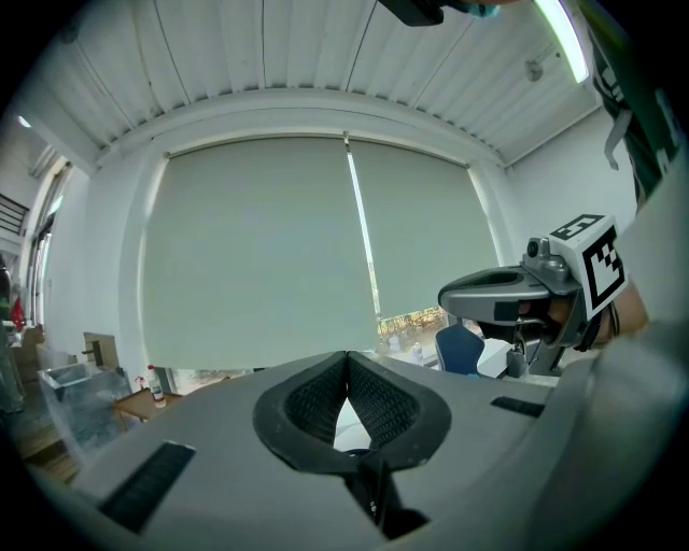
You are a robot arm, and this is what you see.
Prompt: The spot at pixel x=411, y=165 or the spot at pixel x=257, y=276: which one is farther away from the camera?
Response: spot at pixel x=411, y=165

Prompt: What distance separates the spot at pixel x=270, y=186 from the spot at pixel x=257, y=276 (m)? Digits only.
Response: 0.76

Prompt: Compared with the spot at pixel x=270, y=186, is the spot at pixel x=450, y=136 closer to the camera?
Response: No

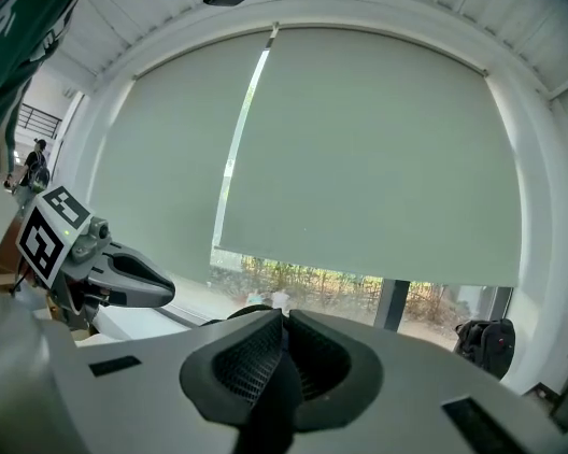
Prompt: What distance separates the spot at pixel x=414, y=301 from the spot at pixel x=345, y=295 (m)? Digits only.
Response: 0.37

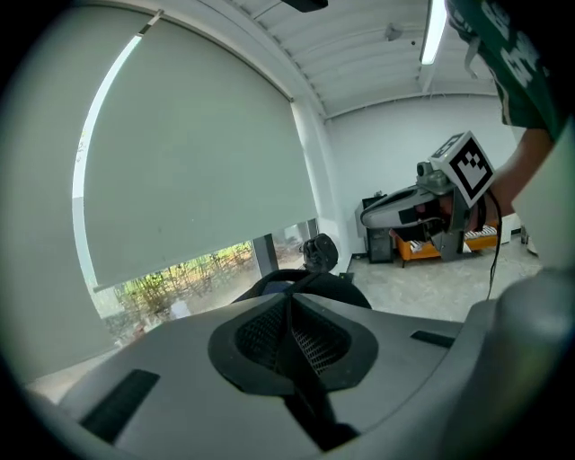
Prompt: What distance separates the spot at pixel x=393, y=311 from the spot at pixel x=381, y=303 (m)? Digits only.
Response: 0.19

